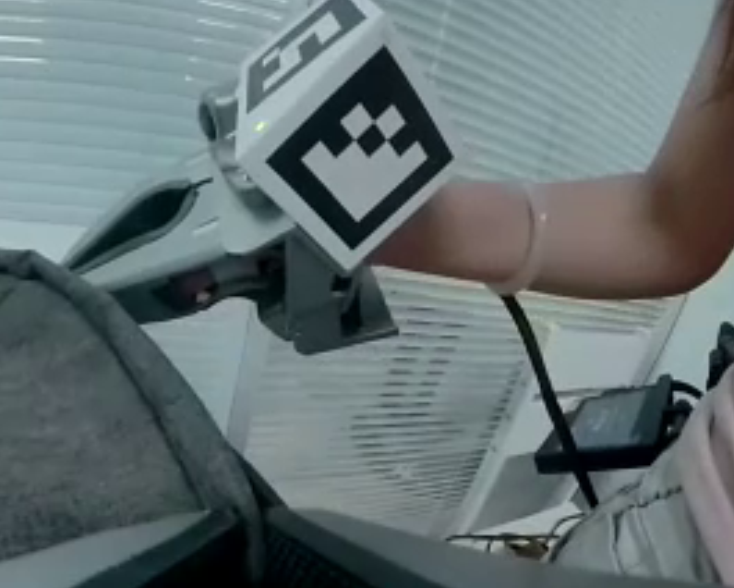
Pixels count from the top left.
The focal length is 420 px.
What is the distance between the camera and the surface at (18, 159)? 33.8 centimetres
camera to the surface at (378, 123) distance pls 13.2 centimetres
camera to the surface at (552, 95) distance pls 62.5 centimetres
